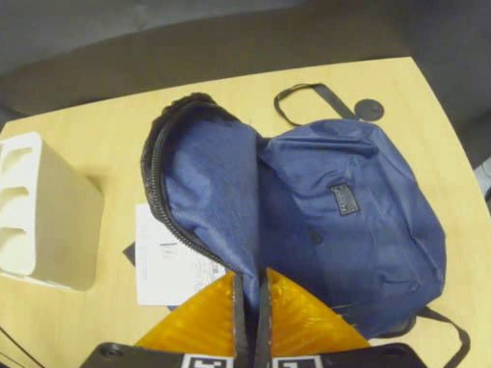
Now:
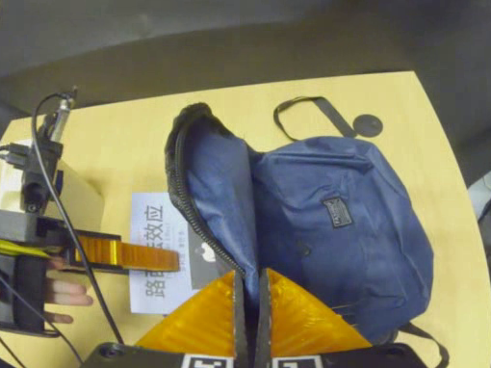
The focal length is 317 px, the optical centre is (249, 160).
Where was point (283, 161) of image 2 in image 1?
[289, 146]
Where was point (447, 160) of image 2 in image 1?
[450, 142]
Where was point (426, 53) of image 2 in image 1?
[422, 38]
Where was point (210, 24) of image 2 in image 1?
[207, 14]
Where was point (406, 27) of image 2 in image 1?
[402, 12]
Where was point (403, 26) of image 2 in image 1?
[399, 11]
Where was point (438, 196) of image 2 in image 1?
[445, 176]
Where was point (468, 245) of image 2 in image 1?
[479, 224]
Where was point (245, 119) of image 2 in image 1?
[247, 107]
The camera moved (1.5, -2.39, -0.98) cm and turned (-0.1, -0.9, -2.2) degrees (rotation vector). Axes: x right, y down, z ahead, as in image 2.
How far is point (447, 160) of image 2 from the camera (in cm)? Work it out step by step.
Same point in image 1: (450, 142)
Lens distortion: too large to triangulate
Estimated depth ≈ 47.9 cm
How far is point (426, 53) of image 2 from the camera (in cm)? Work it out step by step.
Same point in image 1: (422, 38)
Lens distortion: too large to triangulate
Estimated depth ≈ 54.9 cm
